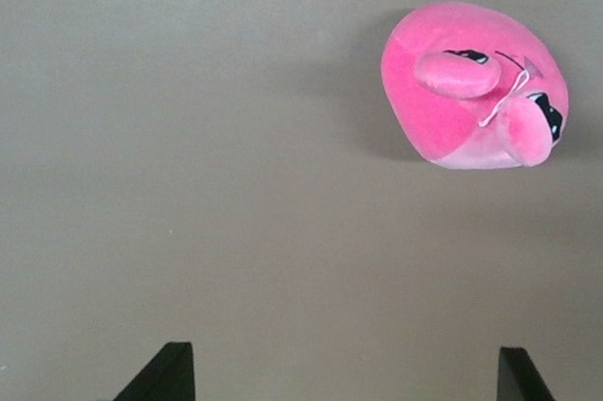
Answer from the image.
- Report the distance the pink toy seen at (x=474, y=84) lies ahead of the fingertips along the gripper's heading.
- Approx. 0.205 m
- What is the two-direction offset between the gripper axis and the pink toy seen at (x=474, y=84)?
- 0.076 m to the right, then 0.114 m up
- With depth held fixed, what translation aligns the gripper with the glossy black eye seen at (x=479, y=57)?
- 0.082 m to the right, then 0.134 m up
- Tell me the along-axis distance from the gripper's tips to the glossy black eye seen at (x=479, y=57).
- Approx. 0.220 m
